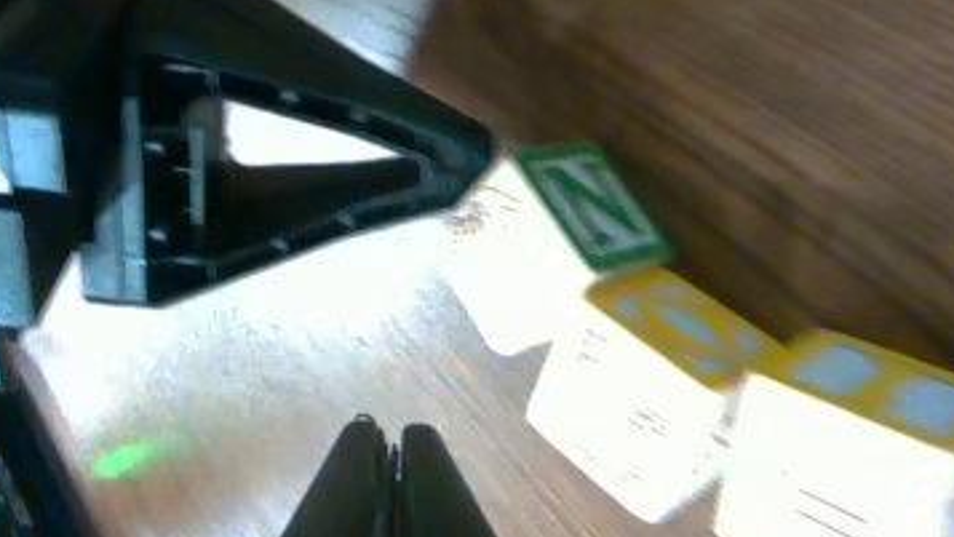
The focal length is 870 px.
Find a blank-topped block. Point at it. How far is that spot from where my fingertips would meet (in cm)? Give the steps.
Where the fingertips would meet: at (383, 465), depth ≈ 9.5 cm
Blank-topped block: at (634, 399), depth ≈ 15.1 cm
Forward = object depth − fingertip depth = 15.1 − 9.5 = 5.6 cm
Right of the fingertips ≈ 4.4 cm
Down from the fingertips ≈ 0.9 cm
Distance = √(forward² + right² + down²) = √(5.6² + 4.4² + 0.9²) = 7.2 cm
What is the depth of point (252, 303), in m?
0.296
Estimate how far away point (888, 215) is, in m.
0.146
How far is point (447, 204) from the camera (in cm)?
18.8
